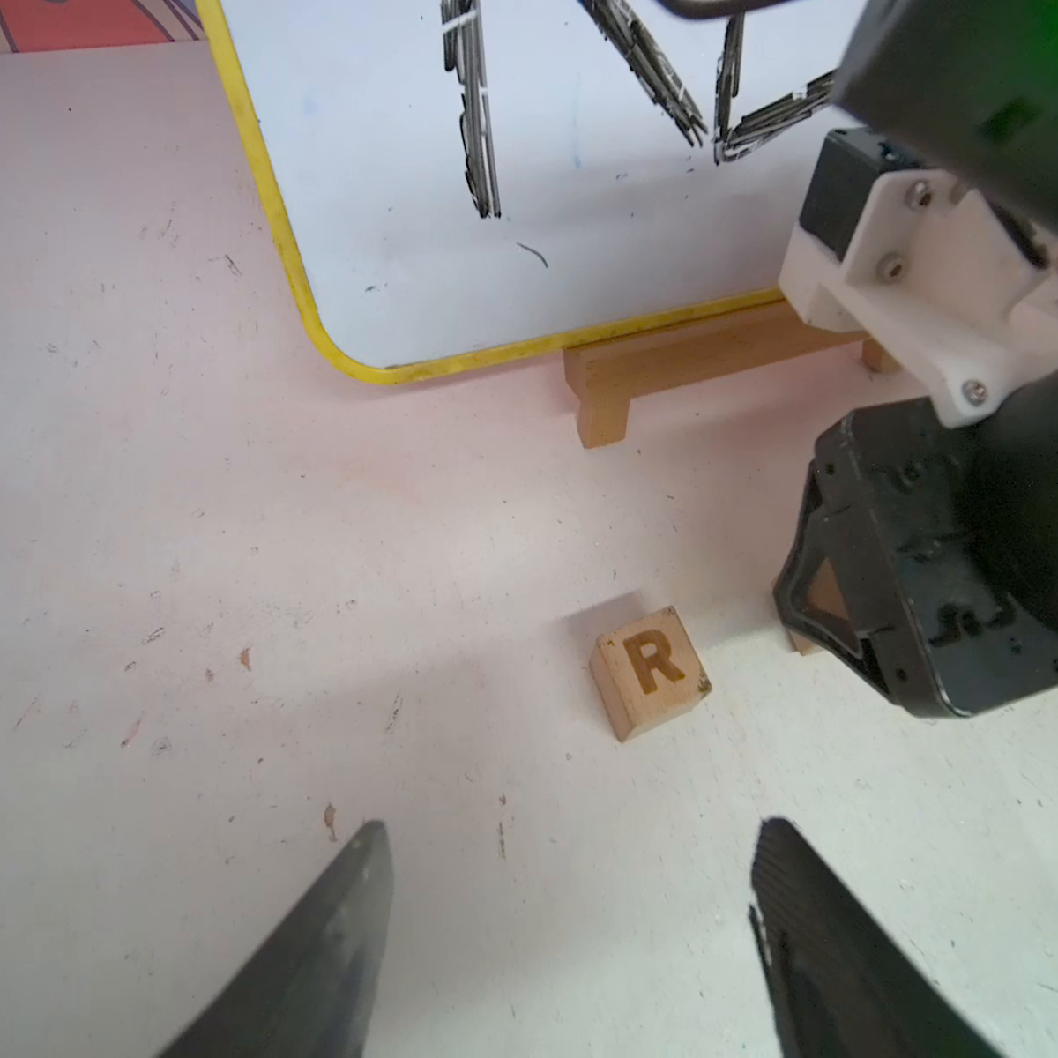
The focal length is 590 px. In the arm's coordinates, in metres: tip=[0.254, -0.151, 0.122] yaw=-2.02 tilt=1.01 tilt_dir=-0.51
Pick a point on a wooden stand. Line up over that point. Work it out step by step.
Wooden stand: at (675, 356)
Where the gripper would land: (538, 878)
Gap right in the picture: about 0.043 m
Gap up in the picture: about 0.155 m
Picture right, in the arm's axes = (cos(yaw), sin(yaw)) = (cos(-2.02), sin(-2.02)) = (-0.434, -0.901)
Picture up, in the arm's axes = (-sin(yaw), cos(yaw)) = (0.901, -0.434)
Move = gap right * picture right + gap up * picture up = 0.043 * (-0.434, -0.901) + 0.155 * (0.901, -0.434) = (0.121, -0.106) m
New position = tip + move = (0.254, -0.151) + (0.121, -0.106) = (0.375, -0.257) m
Distance to move = sqrt(0.121^2 + (-0.106)^2) = 0.161 m
Lined up before the move (within 0.02 m)? 0.161 >= 0.02, so no
